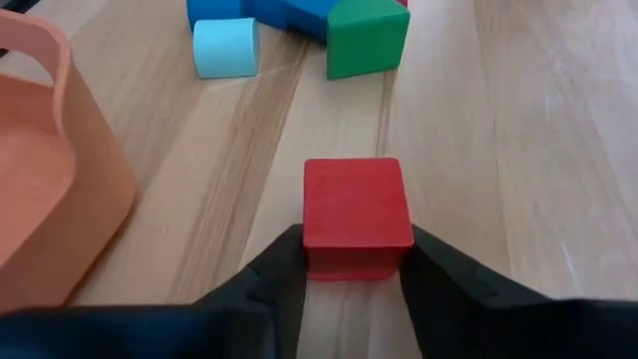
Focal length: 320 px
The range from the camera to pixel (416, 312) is 0.09 meters.
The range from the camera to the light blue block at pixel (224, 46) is 0.16 meters.
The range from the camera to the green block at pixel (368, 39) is 0.15 meters.
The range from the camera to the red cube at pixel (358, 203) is 0.09 meters.
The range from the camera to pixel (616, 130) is 0.15 meters.
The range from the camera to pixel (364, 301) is 0.11 meters.
